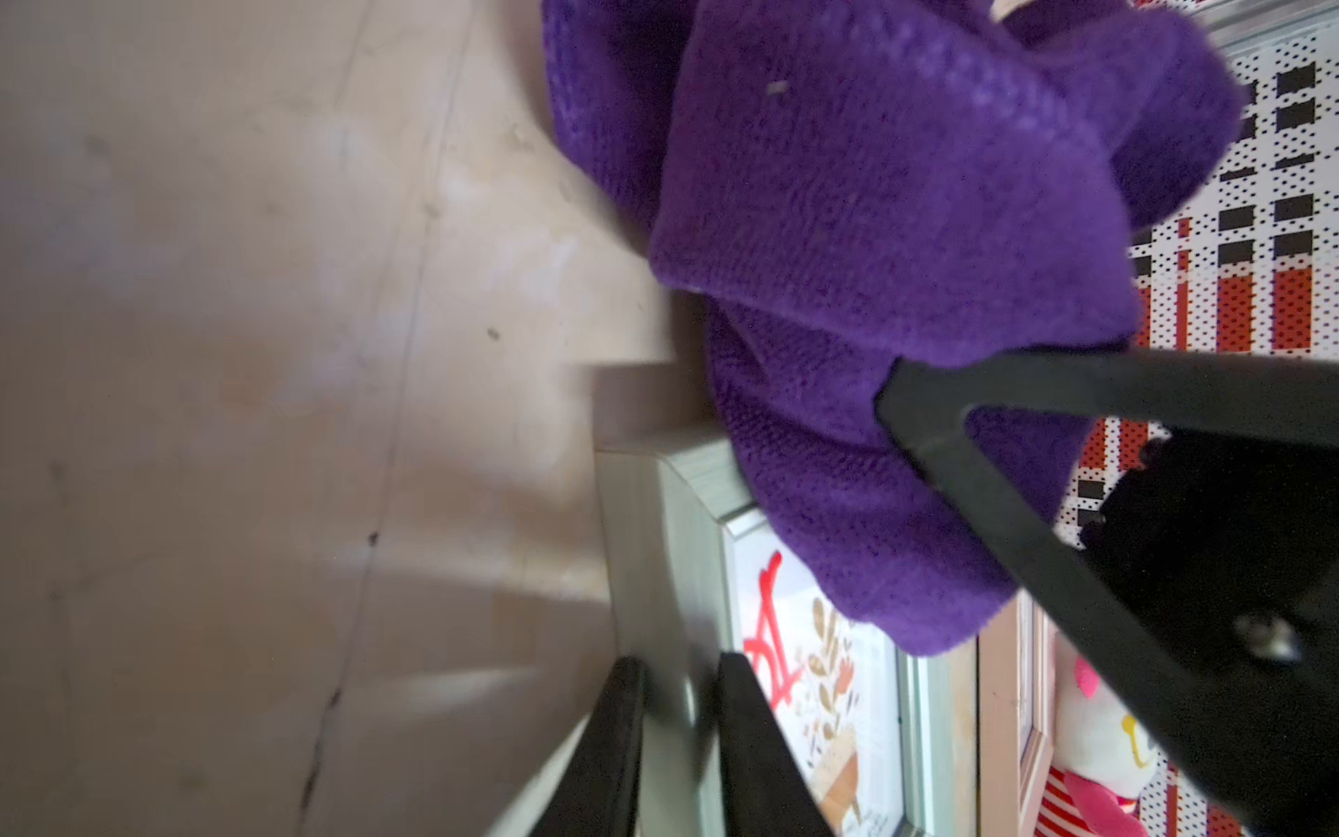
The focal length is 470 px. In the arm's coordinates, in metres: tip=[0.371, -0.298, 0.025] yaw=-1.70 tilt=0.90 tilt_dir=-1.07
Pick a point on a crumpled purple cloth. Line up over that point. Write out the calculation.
Crumpled purple cloth: at (870, 217)
Going straight down, the gripper lands at: (674, 678)
Error right in the image ≈ -0.004 m
Error up in the image ≈ 0.075 m
Image right, in the arm's axes = (cos(yaw), sin(yaw)) = (cos(-1.70), sin(-1.70)) = (-0.129, -0.992)
Image up, in the arm's axes = (-sin(yaw), cos(yaw)) = (0.992, -0.129)
Move = error right × image right + error up × image up = -0.004 × (-0.129, -0.992) + 0.075 × (0.992, -0.129) = (0.075, -0.006) m
Goal = tip + move = (0.371, -0.298) + (0.075, -0.006) = (0.446, -0.304) m
Length of the move = √(0.075² + (-0.006)²) = 0.075 m
Lined up to begin with (within 0.02 m)? 0.075 ≥ 0.02, so no
